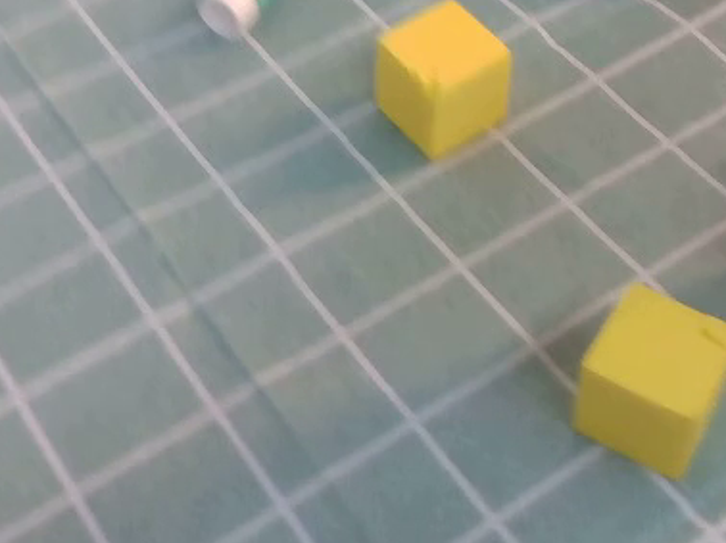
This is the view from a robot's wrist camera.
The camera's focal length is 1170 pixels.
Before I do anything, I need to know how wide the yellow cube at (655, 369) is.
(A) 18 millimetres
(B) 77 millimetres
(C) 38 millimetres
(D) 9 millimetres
(C) 38 millimetres
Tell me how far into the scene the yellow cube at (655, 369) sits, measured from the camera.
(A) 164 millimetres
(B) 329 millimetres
(B) 329 millimetres
